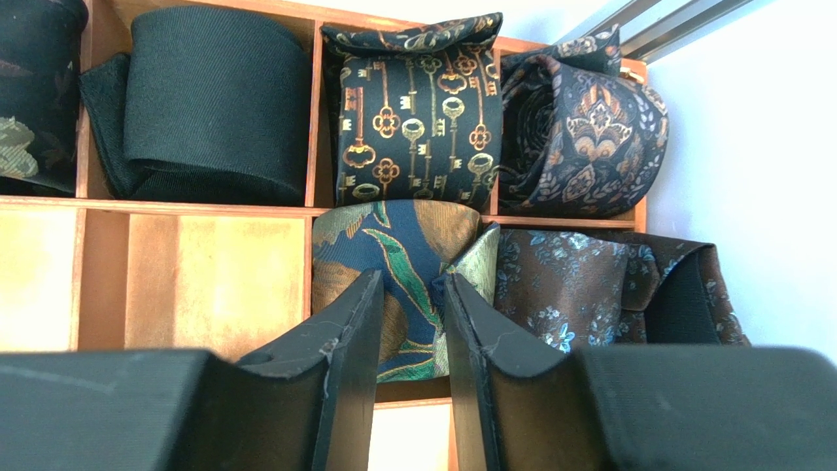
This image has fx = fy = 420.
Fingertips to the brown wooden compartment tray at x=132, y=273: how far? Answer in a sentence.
The fingertips are 145 millimeters from the brown wooden compartment tray at x=132, y=273.
